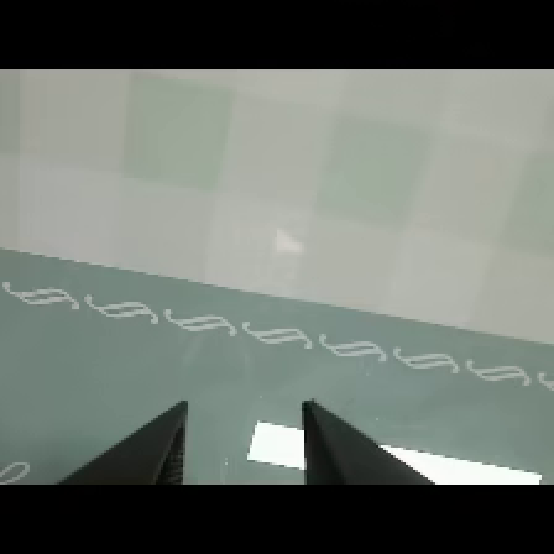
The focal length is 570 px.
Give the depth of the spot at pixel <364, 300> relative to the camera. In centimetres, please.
27.5 centimetres

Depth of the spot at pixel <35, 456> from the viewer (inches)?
12.2 inches

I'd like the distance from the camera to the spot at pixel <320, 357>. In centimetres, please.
28.9 centimetres

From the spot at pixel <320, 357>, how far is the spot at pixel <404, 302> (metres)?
0.050 metres

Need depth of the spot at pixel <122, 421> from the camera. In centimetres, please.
30.1 centimetres

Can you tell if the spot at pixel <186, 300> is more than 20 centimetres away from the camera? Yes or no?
Yes

